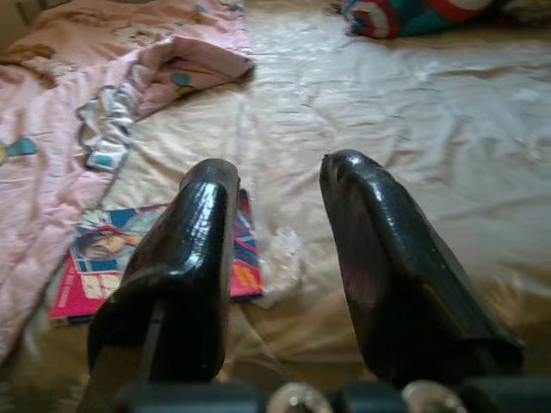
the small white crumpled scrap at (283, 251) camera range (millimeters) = 383
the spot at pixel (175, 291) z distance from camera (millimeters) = 66
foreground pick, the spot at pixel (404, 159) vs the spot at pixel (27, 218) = spot at pixel (27, 218)
